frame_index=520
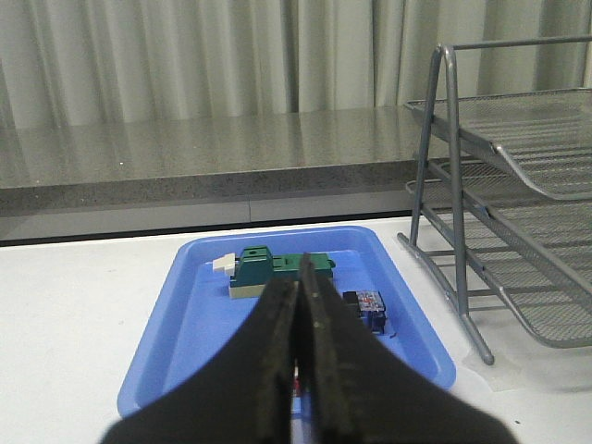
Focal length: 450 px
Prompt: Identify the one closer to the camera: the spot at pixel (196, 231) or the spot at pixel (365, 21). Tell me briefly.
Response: Looks like the spot at pixel (196, 231).

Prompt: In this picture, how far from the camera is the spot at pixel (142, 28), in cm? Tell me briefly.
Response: Estimated at 114.9 centimeters.

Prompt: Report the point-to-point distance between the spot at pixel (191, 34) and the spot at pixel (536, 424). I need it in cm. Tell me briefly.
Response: Close to 108.6 centimeters.

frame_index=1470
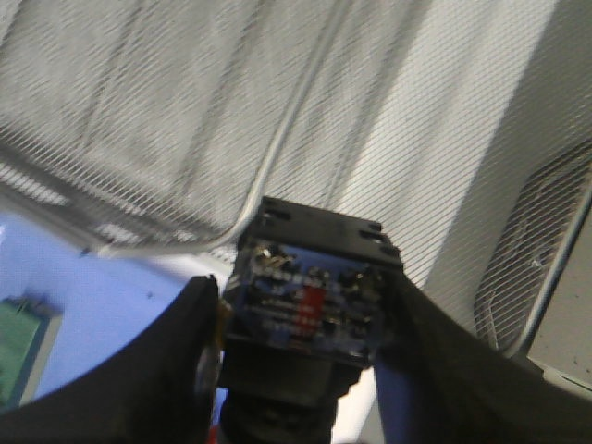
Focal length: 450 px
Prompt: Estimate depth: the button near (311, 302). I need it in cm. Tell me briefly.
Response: 10.6 centimeters.

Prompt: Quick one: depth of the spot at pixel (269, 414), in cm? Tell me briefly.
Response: 10.8 centimeters or so.

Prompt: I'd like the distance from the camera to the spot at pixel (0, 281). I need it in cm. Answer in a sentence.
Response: The camera is 41.8 centimeters from the spot at pixel (0, 281).

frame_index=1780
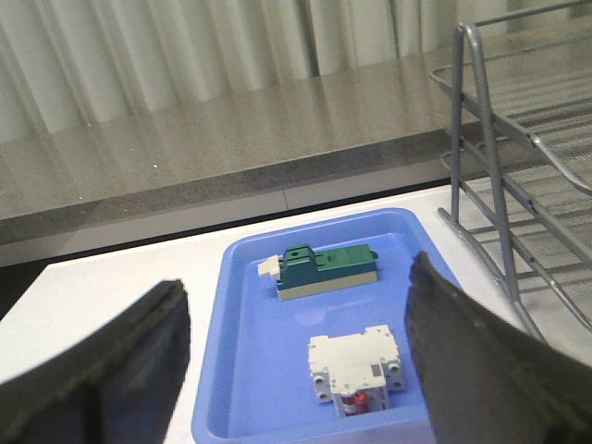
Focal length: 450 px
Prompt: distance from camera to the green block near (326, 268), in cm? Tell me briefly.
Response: Depth: 52.4 centimeters.

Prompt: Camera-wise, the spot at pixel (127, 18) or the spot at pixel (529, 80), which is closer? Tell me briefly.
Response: the spot at pixel (529, 80)

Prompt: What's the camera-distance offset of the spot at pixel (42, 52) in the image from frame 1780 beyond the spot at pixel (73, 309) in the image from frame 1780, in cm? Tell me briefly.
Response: 53.5 centimeters more distance.

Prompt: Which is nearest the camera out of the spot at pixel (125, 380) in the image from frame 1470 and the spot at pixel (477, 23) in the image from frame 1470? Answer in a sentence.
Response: That would be the spot at pixel (125, 380) in the image from frame 1470.

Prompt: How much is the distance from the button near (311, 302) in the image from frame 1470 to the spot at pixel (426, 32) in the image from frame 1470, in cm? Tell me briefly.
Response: Roughly 31.2 centimeters in a straight line.

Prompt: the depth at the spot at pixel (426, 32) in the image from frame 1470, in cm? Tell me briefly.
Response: Around 35.8 centimeters.

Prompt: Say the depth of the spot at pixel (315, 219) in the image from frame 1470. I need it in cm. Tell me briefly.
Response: Roughly 12.5 centimeters from the viewpoint.

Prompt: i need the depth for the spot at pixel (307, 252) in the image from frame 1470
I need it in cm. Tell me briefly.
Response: 10.5 centimeters.

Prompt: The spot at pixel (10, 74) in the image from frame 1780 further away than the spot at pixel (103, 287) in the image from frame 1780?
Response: Yes.

